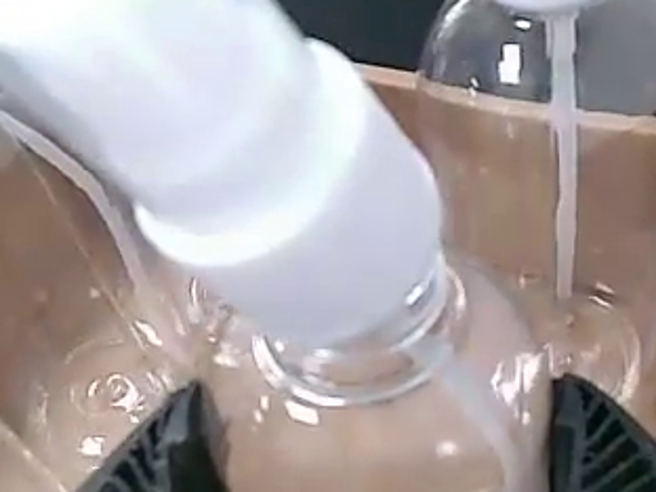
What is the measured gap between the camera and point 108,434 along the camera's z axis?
215mm

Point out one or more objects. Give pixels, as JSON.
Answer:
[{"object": "upright bottle", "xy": [556, 76]}]

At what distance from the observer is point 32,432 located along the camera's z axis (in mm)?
220

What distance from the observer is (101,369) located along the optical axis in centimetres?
22.7

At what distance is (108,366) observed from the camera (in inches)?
8.94

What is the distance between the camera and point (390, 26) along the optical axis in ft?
0.971
